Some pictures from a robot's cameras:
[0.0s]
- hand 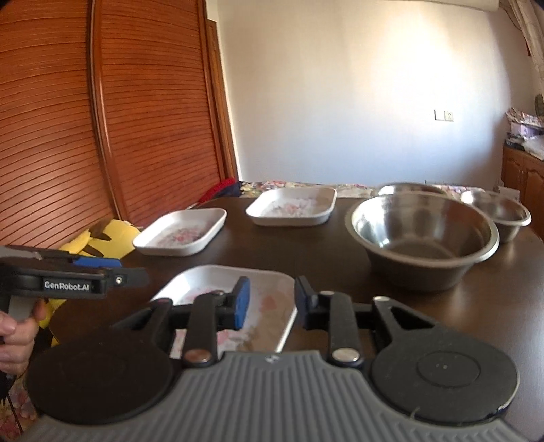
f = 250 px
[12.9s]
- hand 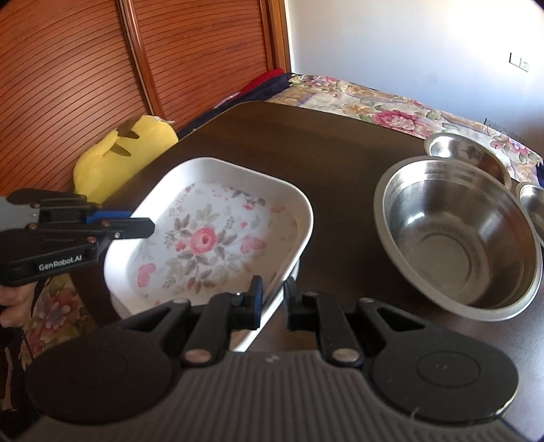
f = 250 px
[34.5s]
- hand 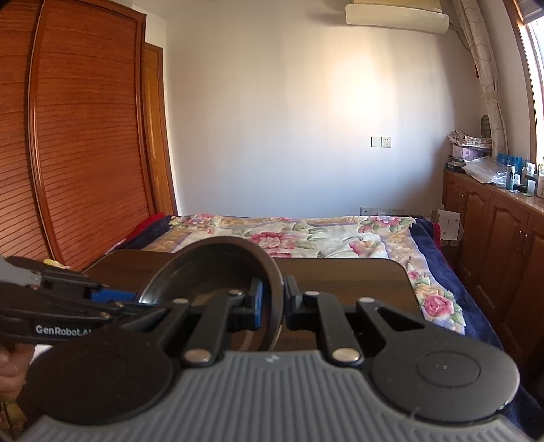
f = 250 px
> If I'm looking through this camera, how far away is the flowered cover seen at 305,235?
Around 125.6 cm.
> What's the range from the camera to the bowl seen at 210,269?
Around 18.8 cm.
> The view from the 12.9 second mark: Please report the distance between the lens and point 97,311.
Around 20.1 cm.
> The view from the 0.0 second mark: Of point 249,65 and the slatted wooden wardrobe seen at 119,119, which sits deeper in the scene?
Point 249,65.
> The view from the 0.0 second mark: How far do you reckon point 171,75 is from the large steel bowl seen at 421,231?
Around 118.4 cm.
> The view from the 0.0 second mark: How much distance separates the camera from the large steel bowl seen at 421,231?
Around 28.1 cm.
